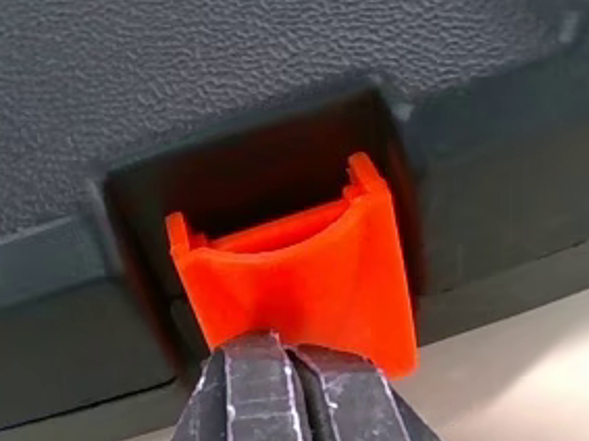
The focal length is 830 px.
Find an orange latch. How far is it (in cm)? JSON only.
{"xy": [300, 261], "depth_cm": 9.4}
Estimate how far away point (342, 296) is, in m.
0.099
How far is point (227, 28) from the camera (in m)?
0.103
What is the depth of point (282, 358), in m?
0.088
